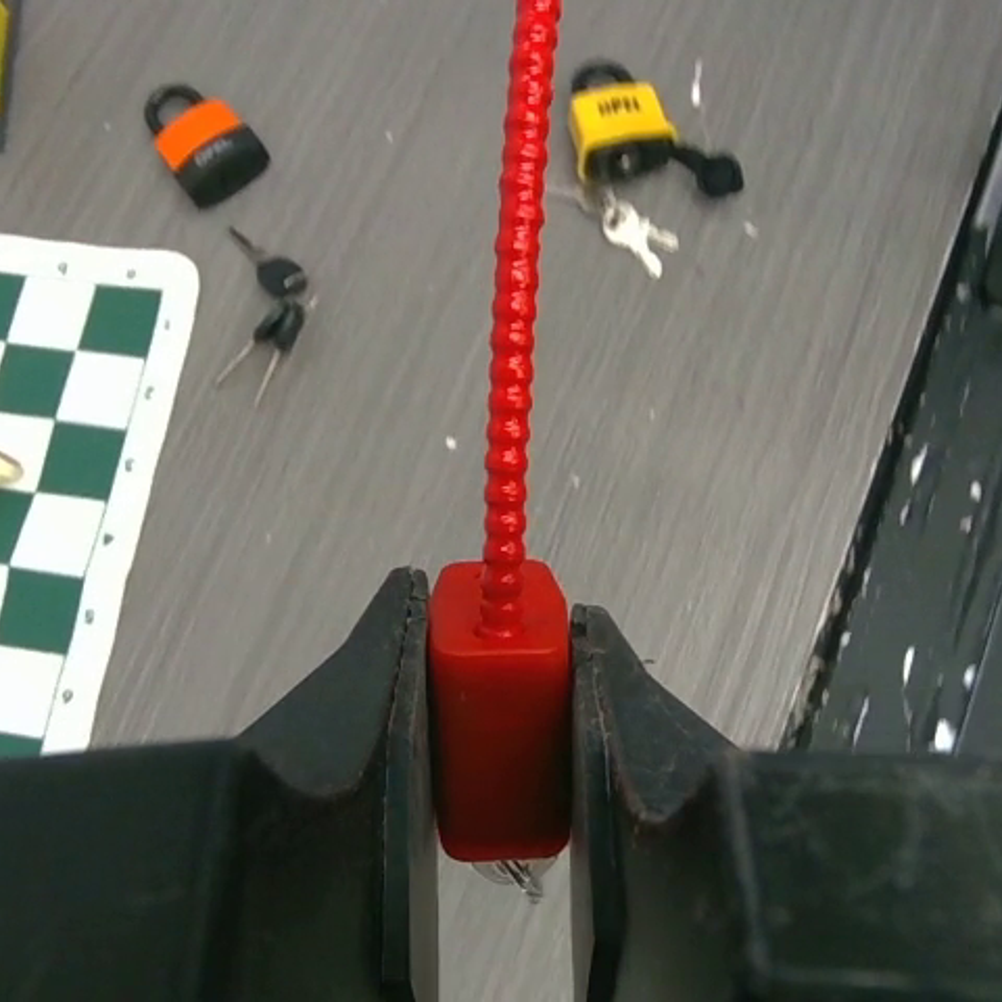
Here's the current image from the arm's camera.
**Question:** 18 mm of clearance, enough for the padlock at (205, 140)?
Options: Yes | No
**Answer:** No

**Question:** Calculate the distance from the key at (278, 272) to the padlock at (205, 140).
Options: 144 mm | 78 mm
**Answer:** 78 mm

